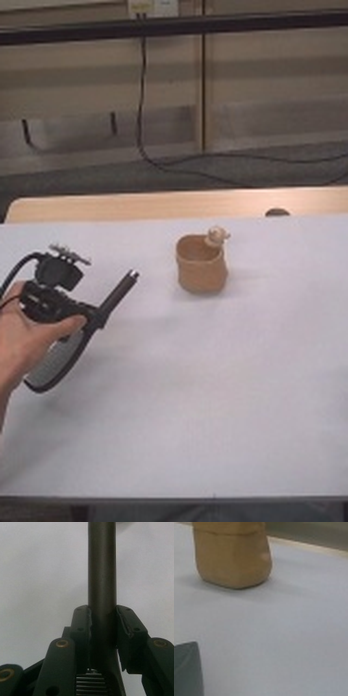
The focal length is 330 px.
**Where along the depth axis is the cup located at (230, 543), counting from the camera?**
Close to 0.353 m.

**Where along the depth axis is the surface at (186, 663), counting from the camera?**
Close to 0.086 m.

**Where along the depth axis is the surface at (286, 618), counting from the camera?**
Close to 0.313 m.

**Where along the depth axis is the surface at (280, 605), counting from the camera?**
Close to 0.336 m.

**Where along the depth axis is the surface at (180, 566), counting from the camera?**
Close to 0.441 m.

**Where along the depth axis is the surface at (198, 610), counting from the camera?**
Close to 0.333 m.

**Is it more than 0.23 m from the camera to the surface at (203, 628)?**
yes

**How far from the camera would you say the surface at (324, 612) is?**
I'd say 0.322 m.

